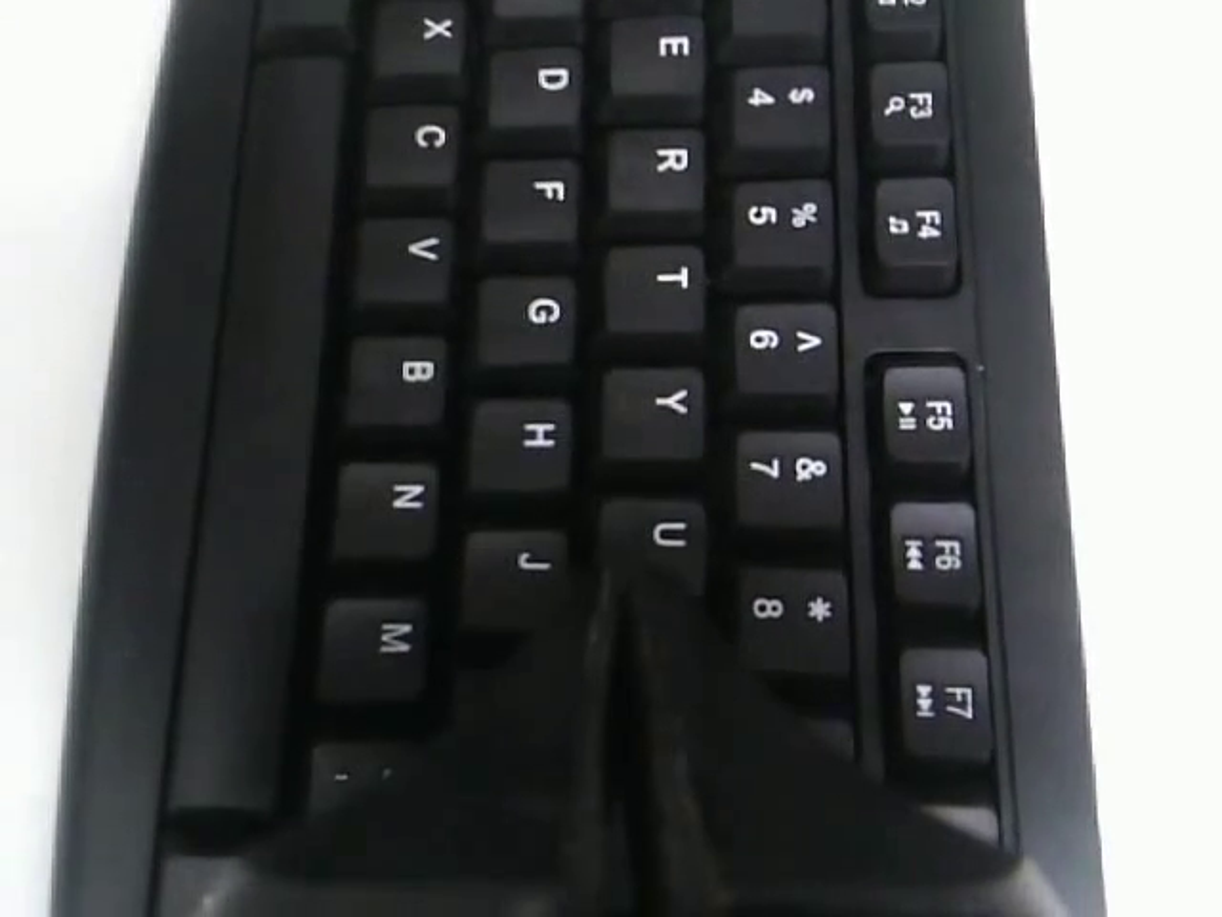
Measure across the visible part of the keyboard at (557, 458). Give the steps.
True span ≈ 14.2 cm
Opposite edges: (100, 458), (1060, 458)
Span in pixels = 1060 - 100 = 960 px
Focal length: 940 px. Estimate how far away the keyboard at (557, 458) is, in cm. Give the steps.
Depth = focal length × true span / span in pixels = 940 × 14.2 / 960 = 13.9 cm
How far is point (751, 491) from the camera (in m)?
0.131
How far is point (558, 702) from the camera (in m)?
0.082
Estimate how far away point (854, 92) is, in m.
0.145
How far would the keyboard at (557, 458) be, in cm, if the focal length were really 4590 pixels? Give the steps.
Depth = focal length × true span / span in pixels = 4590 × 14.2 / 960 = 67.9 cm
